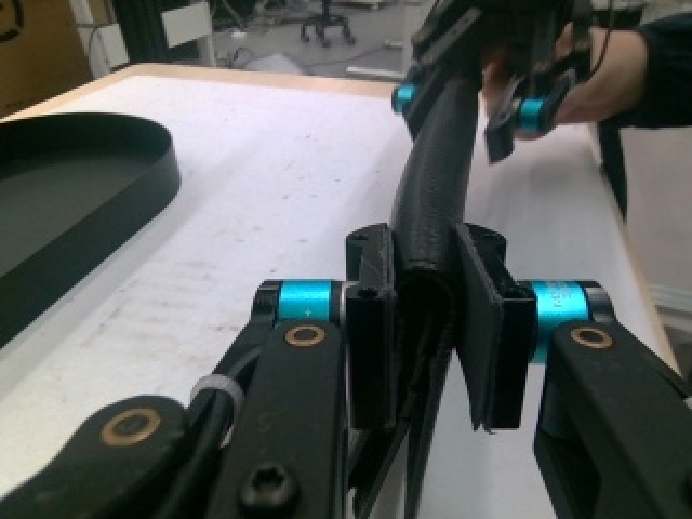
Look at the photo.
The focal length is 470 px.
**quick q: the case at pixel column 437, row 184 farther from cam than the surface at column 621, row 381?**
yes

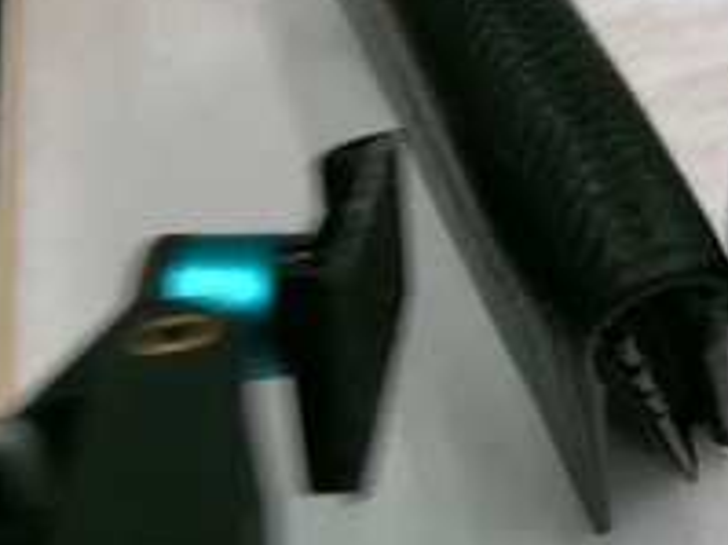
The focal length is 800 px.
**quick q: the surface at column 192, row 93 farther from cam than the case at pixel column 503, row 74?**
yes

